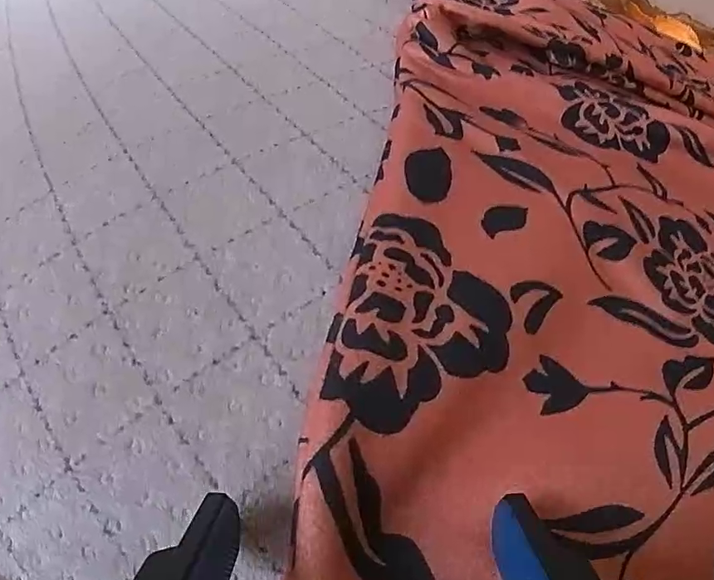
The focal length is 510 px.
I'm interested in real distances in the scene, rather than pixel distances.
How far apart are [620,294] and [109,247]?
0.613 ft

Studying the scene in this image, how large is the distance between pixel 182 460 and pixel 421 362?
7.2 centimetres

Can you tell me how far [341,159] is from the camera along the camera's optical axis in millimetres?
203

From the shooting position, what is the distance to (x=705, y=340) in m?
0.168

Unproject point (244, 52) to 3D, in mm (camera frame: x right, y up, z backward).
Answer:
(-58, 128, -246)

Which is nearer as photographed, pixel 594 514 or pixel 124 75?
pixel 594 514

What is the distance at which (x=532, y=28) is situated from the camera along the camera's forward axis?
0.876 feet

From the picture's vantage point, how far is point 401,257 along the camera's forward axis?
0.161 meters

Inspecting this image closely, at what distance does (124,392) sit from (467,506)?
0.337ft

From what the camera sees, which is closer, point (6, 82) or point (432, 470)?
point (432, 470)

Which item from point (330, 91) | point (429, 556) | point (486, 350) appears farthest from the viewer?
point (330, 91)

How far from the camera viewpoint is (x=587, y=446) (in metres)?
0.135

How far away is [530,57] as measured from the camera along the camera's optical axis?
26.7 cm

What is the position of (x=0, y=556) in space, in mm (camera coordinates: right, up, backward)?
(-103, -71, -104)

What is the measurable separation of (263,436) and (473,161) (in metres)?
0.132

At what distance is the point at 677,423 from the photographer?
0.470 feet

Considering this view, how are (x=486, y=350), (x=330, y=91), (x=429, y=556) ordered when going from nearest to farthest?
(x=429, y=556) < (x=486, y=350) < (x=330, y=91)

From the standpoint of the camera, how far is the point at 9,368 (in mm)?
137

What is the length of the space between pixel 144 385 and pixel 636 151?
24.8cm

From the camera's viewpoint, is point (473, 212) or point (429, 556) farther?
point (473, 212)

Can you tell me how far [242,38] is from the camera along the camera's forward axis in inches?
10.06

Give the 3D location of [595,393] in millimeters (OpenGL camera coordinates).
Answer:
(76, -31, -147)

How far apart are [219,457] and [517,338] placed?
0.096 meters
